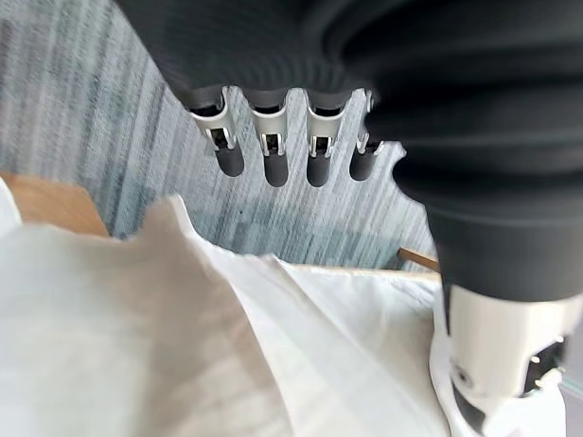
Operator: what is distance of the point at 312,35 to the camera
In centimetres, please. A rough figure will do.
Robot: 6 cm
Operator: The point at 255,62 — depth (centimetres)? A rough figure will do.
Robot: 8 cm
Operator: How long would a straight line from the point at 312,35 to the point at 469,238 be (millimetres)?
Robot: 56 mm
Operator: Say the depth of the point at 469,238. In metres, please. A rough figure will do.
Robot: 0.07 m
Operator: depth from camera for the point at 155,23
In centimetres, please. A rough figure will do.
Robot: 7 cm
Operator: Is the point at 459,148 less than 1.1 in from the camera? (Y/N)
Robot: N
